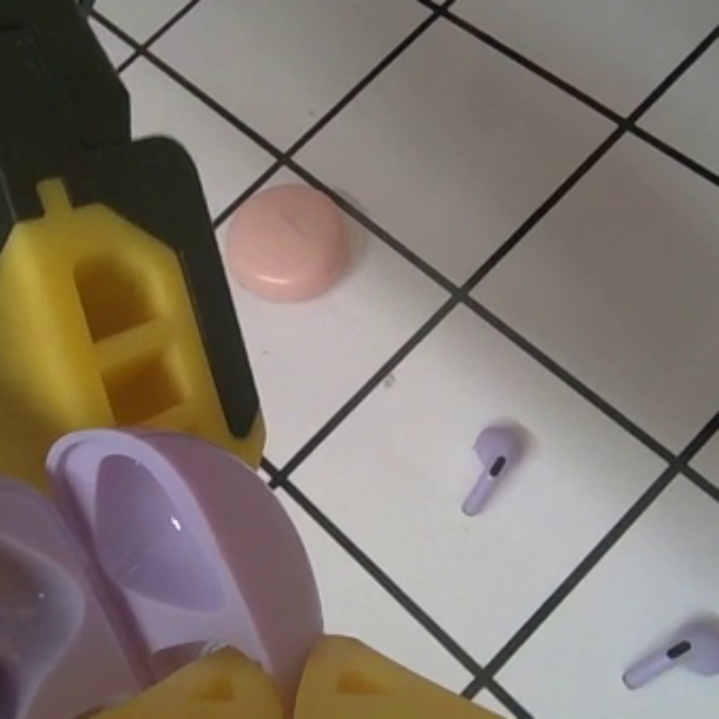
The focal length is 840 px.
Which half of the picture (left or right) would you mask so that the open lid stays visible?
right
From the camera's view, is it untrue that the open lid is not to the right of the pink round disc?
no
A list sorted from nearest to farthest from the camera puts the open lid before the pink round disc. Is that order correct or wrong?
correct
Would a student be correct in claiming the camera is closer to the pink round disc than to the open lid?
no
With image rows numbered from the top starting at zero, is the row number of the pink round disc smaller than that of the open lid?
yes
